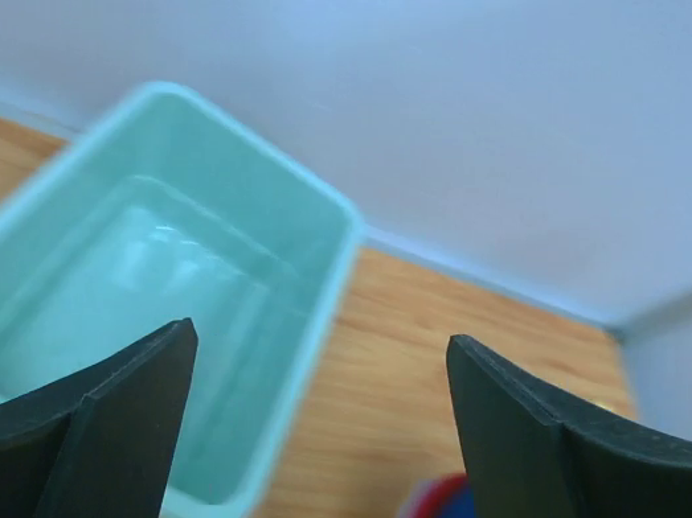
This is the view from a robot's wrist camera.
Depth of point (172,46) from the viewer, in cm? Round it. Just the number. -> 47
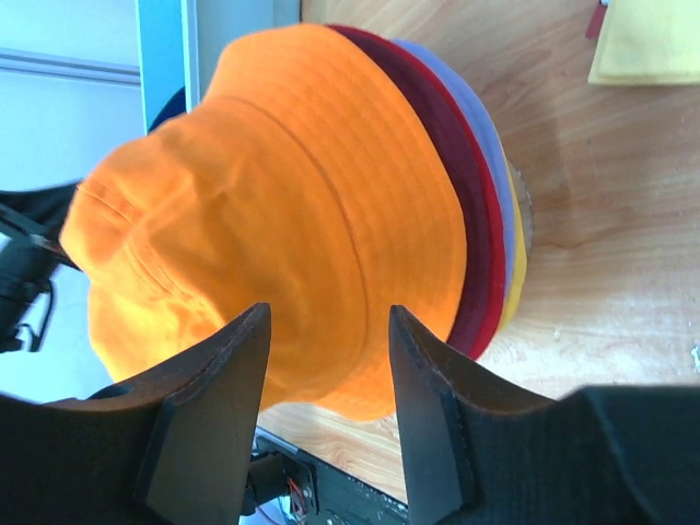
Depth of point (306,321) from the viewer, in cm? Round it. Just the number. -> 18
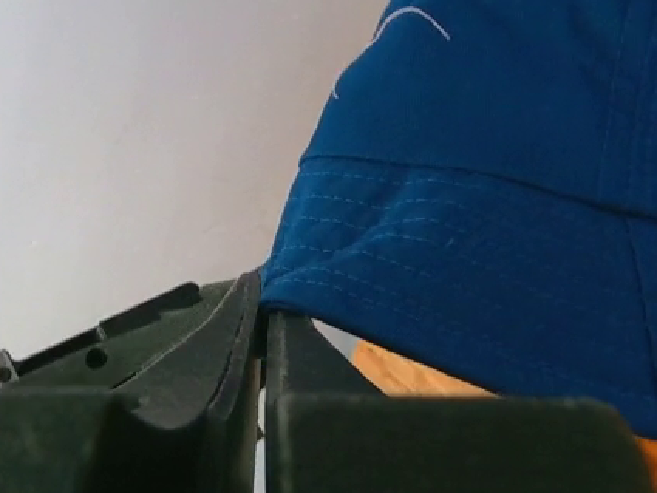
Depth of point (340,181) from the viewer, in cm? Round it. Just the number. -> 16
